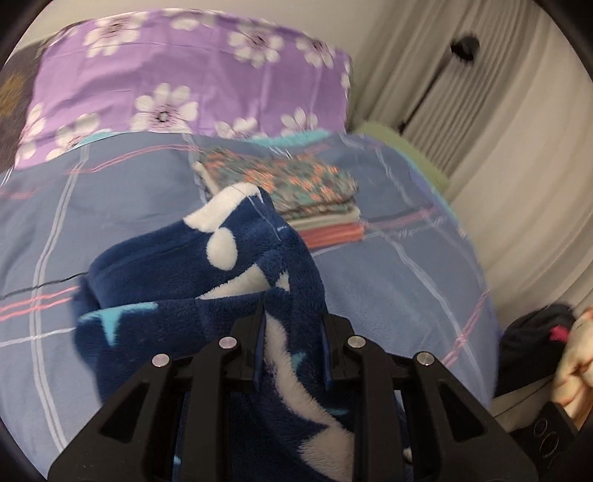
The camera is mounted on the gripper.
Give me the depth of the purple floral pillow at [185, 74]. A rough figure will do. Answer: 23 in.
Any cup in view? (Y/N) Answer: N.
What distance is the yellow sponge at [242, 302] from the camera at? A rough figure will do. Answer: Not in this picture.
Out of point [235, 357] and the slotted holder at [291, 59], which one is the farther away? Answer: No slotted holder in view.
